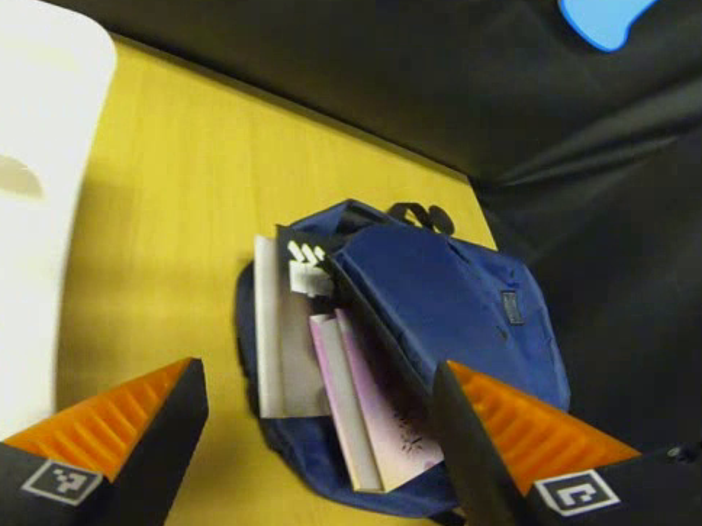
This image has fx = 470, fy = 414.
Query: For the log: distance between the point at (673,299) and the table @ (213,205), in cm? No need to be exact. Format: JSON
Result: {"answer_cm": 67}
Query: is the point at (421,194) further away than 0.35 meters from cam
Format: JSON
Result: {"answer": true}
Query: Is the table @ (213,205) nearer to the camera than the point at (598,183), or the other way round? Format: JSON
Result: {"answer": "table @ (213,205)"}
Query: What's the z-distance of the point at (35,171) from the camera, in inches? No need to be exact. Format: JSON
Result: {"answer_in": 7}
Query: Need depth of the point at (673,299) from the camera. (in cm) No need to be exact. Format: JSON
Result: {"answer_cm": 60}
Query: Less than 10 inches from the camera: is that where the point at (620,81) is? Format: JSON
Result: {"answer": false}
